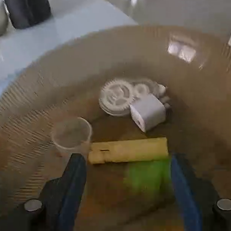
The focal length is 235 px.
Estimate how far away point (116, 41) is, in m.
0.290
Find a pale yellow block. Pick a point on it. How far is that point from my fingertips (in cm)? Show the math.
Where the fingertips would meet: pixel (127, 165), depth ≈ 12.9 cm
Pale yellow block: pixel (129, 151), depth ≈ 22.8 cm
Forward = object depth - fingertip depth = 22.8 - 12.9 = 9.9 cm
Right of the fingertips ≈ 0.3 cm
Down from the fingertips ≈ 1.3 cm
Total distance = √(forward² + right² + down²) = √(9.9² + 0.3² + 1.3²) = 10.0 cm
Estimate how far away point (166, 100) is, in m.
0.262
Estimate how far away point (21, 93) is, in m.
0.246
